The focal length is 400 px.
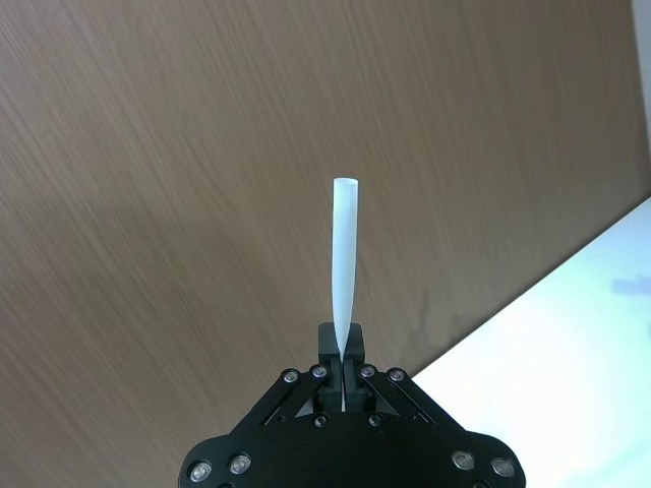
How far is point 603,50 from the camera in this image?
1.858ft

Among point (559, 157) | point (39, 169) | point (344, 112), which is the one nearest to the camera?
point (39, 169)

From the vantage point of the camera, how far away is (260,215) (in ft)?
1.292

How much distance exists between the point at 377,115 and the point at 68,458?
0.444 metres

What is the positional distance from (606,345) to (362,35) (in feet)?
1.398

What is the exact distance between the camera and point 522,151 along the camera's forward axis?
1.755 ft

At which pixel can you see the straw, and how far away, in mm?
(343, 255), 159 mm

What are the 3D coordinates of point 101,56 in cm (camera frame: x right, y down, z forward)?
(-17.9, -15.2, 31.8)

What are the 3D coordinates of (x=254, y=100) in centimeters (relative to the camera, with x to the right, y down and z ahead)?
(-6.5, -13.6, 37.4)

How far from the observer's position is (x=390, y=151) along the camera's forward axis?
0.446m

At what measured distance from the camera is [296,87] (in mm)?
389

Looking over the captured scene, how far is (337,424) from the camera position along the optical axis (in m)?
0.122

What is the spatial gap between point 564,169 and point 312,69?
1.342 ft

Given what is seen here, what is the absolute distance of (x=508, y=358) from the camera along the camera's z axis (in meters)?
0.470

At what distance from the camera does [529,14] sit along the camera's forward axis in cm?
49.9

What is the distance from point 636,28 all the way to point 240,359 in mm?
721

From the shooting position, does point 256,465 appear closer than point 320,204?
Yes

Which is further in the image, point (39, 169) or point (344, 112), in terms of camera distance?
point (344, 112)
